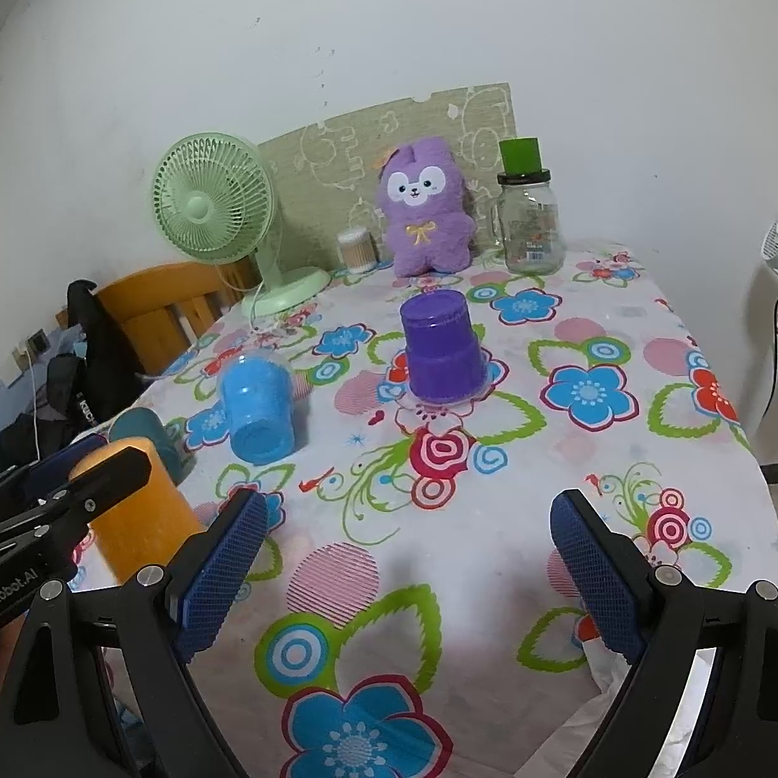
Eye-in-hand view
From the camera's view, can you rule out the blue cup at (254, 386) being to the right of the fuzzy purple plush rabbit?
yes

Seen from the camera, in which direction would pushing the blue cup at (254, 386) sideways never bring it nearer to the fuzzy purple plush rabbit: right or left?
left

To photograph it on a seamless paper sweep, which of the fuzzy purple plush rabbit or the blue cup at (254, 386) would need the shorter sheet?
the blue cup

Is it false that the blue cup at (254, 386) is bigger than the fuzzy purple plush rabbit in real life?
yes

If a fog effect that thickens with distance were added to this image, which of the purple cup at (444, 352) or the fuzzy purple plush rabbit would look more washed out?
the fuzzy purple plush rabbit

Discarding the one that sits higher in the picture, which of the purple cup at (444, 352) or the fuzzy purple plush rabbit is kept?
the purple cup

